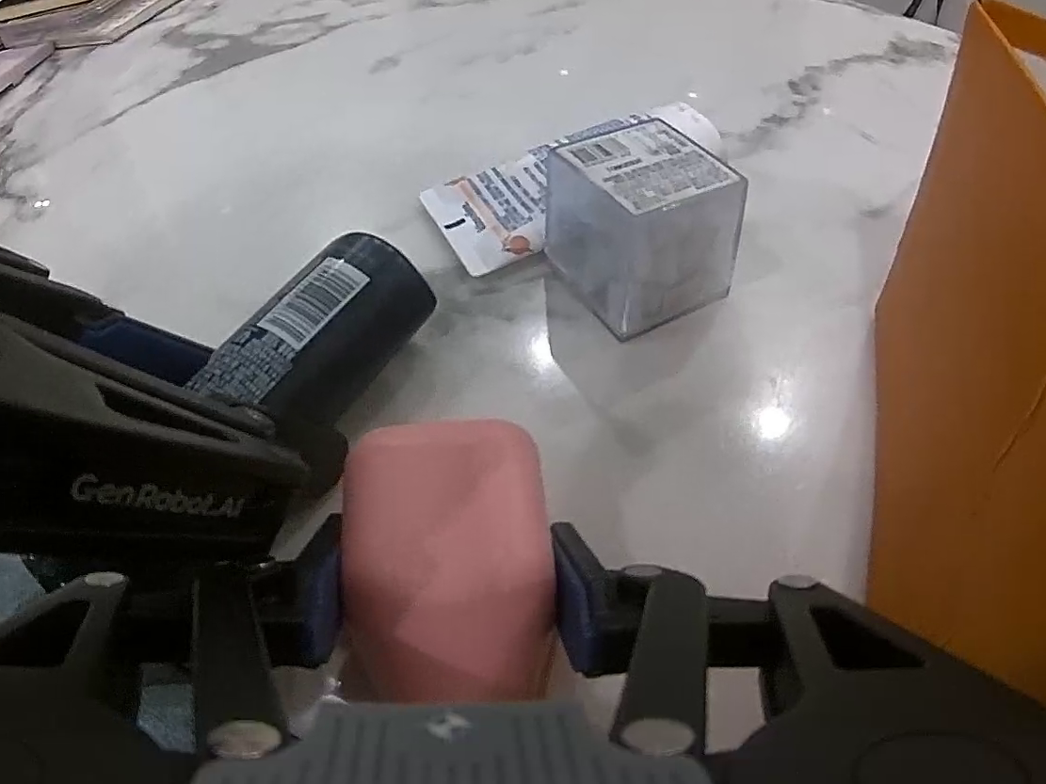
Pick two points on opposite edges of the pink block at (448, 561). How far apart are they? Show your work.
Actual span ≈ 3.7 cm
Edges: (343, 566), (551, 558)
Apparent span = √((551 - 343)² + (566 - 558)²) = 208 px
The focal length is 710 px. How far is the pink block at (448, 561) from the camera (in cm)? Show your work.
Depth = focal length × actual span / apparent span = 710 × 3.7 / 208 = 12.6 cm
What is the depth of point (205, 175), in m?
0.314
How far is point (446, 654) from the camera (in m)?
0.112
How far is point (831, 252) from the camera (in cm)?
23.9
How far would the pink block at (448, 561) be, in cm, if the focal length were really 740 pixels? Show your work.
Depth = focal length × actual span / apparent span = 740 × 3.7 / 208 = 13.2 cm
